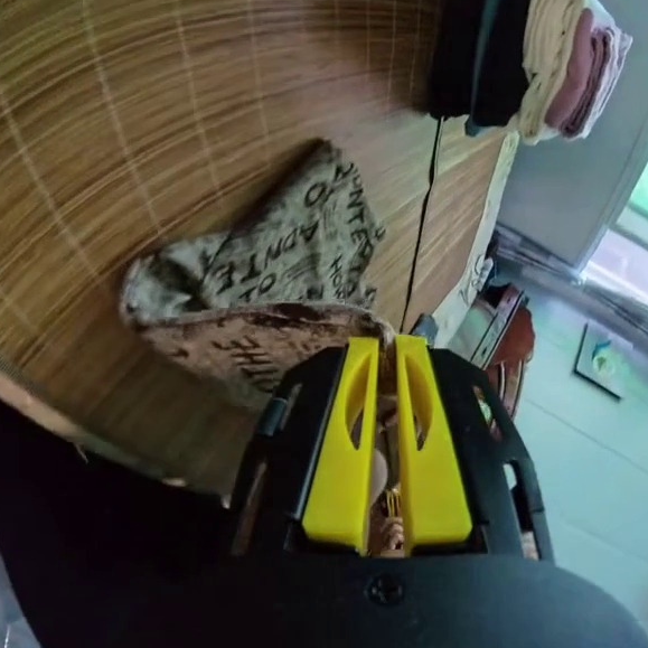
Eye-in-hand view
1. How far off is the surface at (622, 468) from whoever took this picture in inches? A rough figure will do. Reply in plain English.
Roughly 51 inches.
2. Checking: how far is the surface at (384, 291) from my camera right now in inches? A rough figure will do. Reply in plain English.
It's roughly 31 inches from the lens.
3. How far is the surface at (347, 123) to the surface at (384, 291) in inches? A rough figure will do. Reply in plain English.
Estimated: 18 inches.
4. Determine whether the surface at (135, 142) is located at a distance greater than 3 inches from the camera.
Yes.
